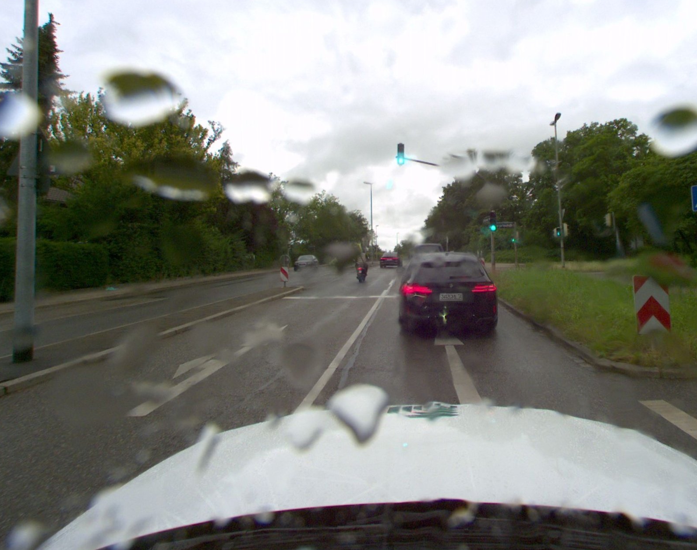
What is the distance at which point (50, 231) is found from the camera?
2384cm

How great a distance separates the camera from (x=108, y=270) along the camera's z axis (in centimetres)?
2285

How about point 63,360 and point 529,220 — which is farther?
point 529,220

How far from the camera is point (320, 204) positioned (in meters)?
79.1

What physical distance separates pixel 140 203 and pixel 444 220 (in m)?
47.1

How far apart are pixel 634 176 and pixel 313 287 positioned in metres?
13.9

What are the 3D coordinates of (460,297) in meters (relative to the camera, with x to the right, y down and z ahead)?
(1.97, 0.38, 7.11)

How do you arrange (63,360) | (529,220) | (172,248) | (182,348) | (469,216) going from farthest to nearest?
1. (469,216)
2. (529,220)
3. (172,248)
4. (182,348)
5. (63,360)

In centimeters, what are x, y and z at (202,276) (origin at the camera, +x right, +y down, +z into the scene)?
(-955, -3, 3105)

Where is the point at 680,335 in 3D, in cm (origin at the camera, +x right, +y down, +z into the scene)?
(441, 82, 507)

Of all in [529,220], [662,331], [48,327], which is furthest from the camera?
[529,220]

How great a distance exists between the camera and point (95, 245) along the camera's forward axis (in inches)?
851

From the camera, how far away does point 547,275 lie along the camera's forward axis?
44.2ft

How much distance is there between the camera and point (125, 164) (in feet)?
78.4

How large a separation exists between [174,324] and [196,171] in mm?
18735

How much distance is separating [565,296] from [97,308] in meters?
14.5

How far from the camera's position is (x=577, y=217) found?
38.6m

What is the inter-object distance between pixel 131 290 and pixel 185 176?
25.4 feet

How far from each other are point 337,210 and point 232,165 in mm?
43960

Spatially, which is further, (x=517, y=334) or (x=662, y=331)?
(x=517, y=334)

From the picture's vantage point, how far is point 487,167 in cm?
5471

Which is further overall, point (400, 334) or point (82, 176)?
point (82, 176)

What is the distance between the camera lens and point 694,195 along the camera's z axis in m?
11.9
